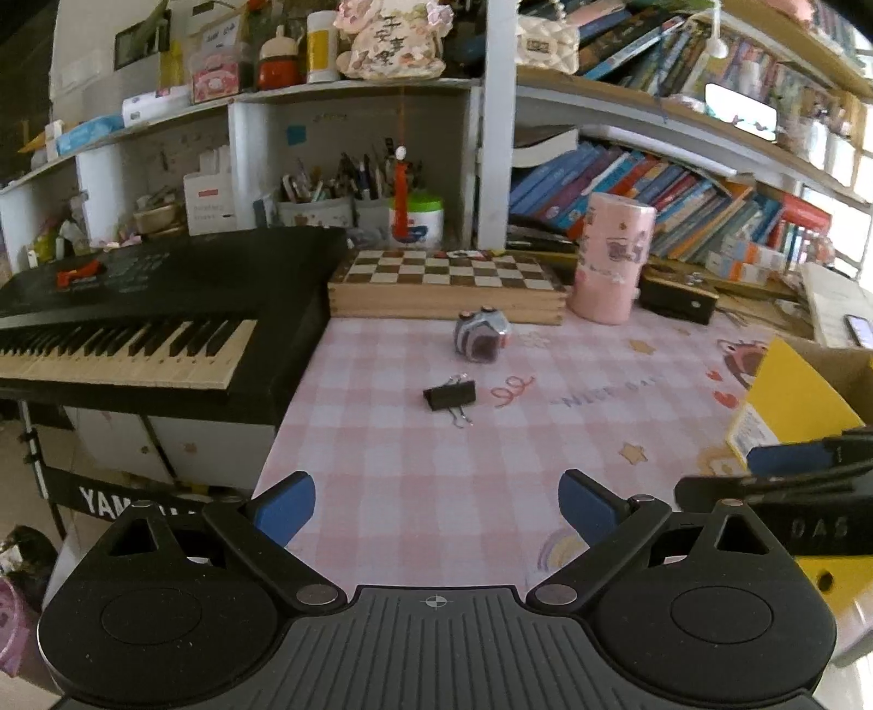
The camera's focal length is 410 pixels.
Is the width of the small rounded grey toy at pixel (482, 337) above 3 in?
no
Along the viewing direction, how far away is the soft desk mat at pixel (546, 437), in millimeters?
around 325 mm
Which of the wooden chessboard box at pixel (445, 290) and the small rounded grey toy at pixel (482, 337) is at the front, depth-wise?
the small rounded grey toy
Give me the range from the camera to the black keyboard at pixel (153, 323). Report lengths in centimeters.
around 43.4 cm
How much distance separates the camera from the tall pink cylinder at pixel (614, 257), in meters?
around 0.452 m
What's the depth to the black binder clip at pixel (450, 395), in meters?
around 0.348 m
